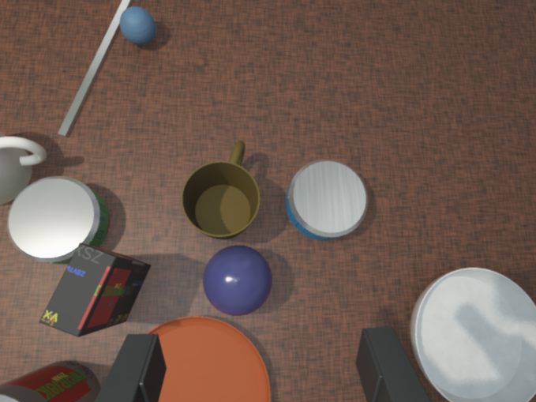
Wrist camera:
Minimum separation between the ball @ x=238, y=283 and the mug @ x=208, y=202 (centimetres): 0.8 centimetres
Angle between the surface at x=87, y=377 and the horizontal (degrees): 90 deg
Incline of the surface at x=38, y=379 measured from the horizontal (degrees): 90 deg
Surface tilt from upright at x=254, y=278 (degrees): 64 deg
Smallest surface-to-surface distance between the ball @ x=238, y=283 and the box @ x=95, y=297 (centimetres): 5.9 centimetres
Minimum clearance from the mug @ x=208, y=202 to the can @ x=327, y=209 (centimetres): 3.5 centimetres
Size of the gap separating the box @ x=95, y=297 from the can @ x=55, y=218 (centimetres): 2.5 centimetres
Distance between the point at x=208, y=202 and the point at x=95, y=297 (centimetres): 15.6 centimetres
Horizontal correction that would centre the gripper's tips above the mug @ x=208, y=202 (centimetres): 10.2 centimetres
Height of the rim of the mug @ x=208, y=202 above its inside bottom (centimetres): 5.5 centimetres
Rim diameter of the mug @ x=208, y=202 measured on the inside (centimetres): 7.0 centimetres
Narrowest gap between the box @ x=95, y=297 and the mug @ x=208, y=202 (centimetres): 5.7 centimetres
